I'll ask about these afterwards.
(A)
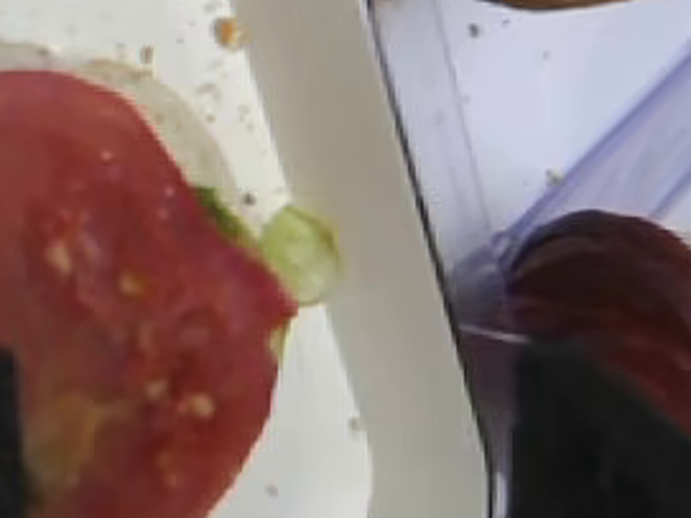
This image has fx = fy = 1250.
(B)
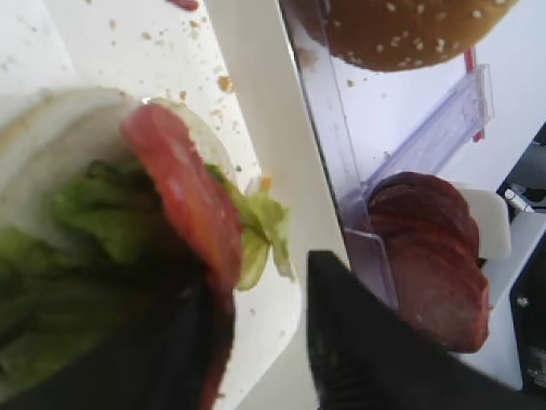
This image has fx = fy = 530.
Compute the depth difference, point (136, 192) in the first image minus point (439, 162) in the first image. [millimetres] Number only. -104
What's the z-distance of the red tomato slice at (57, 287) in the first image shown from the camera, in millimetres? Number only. 163
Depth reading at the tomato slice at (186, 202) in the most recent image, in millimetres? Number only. 105
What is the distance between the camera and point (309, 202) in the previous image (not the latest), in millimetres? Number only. 238
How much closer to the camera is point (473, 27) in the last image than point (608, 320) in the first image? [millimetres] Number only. 101
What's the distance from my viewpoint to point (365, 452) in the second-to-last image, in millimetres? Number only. 269
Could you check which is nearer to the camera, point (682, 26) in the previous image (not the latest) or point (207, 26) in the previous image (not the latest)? point (207, 26) in the previous image (not the latest)
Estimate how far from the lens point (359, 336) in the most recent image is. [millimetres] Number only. 82
